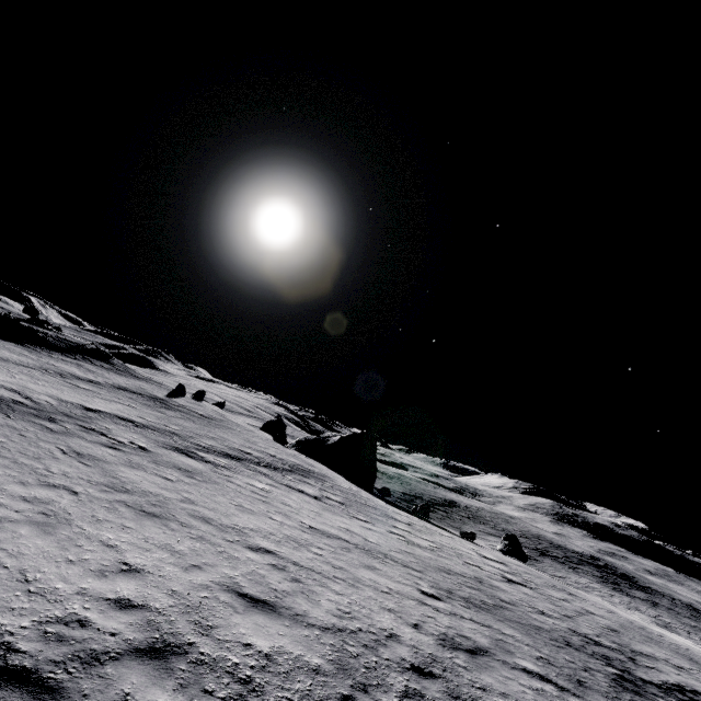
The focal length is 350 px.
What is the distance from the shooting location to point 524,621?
12.3 meters

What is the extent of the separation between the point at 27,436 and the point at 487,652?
50.8 feet

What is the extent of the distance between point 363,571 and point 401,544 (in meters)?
5.56

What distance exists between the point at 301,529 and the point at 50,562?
27.2 ft

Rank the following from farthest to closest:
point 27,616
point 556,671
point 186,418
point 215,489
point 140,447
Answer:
point 186,418 > point 140,447 > point 215,489 > point 556,671 > point 27,616

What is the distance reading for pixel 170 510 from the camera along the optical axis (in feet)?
33.7

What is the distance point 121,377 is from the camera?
128 ft

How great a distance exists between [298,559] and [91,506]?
18.5ft

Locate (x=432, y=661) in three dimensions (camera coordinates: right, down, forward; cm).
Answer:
(180, 683, 771)

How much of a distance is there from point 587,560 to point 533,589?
2647 inches

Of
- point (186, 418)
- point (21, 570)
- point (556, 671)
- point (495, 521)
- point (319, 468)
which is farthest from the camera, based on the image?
point (495, 521)

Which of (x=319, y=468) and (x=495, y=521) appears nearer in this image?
(x=319, y=468)

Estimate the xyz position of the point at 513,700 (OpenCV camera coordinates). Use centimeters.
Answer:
(343, 739, 740)

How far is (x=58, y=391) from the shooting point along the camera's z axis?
2125 cm

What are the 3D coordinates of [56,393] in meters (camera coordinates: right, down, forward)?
(-17.11, 2.52, 20.39)

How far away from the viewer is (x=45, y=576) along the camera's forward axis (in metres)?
5.77

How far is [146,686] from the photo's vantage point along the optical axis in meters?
4.55

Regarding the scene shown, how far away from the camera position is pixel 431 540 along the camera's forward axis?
63.1 ft

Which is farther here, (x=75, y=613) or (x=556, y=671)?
(x=556, y=671)

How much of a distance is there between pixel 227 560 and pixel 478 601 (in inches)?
370

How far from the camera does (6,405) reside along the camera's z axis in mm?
14289

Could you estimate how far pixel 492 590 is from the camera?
47.3 feet

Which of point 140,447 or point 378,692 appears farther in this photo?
point 140,447
